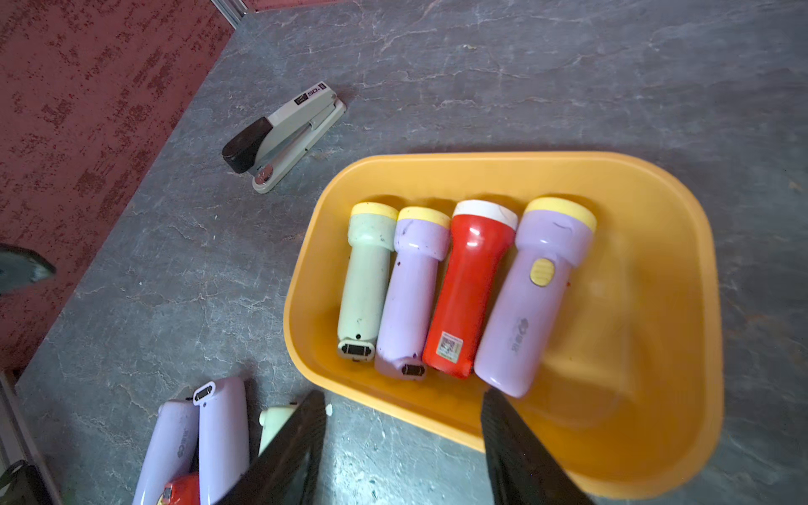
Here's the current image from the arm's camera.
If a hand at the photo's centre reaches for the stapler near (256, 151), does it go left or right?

left

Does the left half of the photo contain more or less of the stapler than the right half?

more

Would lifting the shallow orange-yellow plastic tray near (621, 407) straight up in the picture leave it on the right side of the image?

yes

